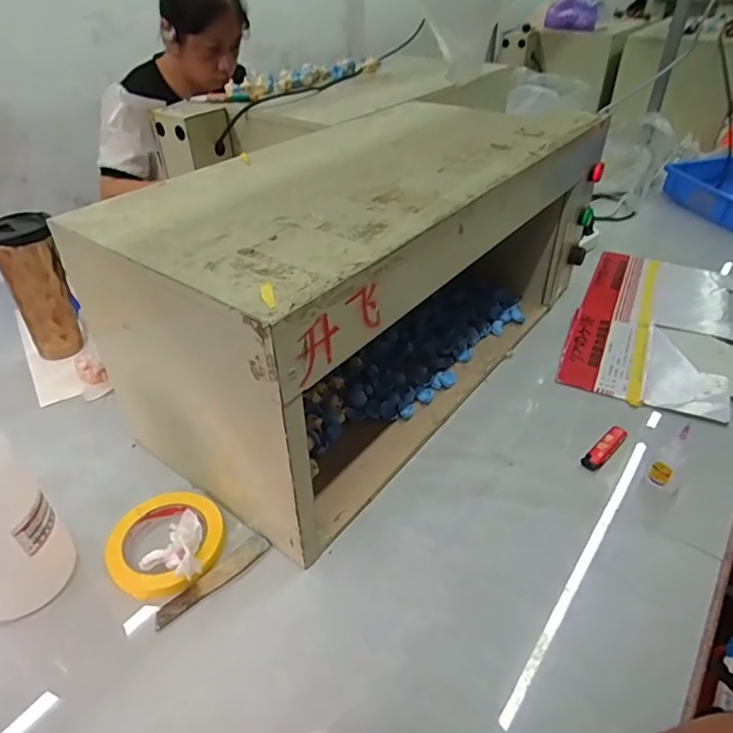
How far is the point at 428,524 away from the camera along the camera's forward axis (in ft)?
1.779

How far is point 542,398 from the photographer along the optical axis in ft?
2.248

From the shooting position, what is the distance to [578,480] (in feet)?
1.896

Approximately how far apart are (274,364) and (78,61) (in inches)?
82.38

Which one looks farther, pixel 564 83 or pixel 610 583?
pixel 564 83

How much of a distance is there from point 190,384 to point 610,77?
4.664 feet

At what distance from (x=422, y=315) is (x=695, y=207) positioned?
72.8 cm

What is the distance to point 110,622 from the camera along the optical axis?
0.463 metres

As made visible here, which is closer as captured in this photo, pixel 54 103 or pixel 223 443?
pixel 223 443

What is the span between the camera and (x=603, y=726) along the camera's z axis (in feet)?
1.307

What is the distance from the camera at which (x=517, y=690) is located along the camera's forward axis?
41.2 cm

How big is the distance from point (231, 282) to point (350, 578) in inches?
11.77

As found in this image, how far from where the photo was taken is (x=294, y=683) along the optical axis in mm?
431

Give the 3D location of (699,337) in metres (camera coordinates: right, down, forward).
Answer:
(0.480, -0.042, 0.760)

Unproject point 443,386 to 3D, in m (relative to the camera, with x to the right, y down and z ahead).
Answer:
(0.099, 0.025, 0.676)

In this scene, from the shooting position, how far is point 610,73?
53.52 inches

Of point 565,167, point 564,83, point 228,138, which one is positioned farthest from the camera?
point 564,83

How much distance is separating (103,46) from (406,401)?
1.994m

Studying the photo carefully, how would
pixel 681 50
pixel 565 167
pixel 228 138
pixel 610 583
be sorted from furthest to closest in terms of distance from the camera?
pixel 681 50
pixel 228 138
pixel 565 167
pixel 610 583

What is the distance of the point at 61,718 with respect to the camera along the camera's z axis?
401 mm

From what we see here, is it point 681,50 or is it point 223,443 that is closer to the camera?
point 223,443

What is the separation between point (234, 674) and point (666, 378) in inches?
24.13

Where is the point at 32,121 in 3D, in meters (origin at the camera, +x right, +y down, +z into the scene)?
(-1.148, -0.843, 1.815)
